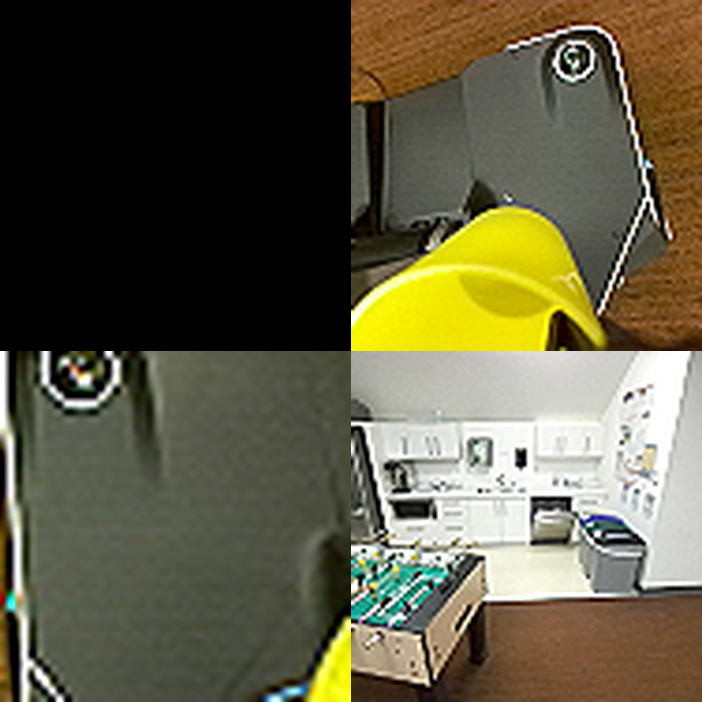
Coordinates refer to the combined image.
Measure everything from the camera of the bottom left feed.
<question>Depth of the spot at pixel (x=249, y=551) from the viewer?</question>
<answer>Approx. 444 millimetres.</answer>
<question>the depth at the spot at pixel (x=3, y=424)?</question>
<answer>Approx. 429 millimetres.</answer>
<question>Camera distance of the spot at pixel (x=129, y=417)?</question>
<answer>Approx. 449 millimetres.</answer>
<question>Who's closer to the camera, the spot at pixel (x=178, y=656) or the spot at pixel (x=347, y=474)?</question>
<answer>The spot at pixel (x=178, y=656).</answer>
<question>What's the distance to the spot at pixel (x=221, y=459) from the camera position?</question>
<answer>Approx. 455 millimetres.</answer>
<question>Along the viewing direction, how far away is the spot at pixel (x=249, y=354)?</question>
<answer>Approx. 474 millimetres.</answer>
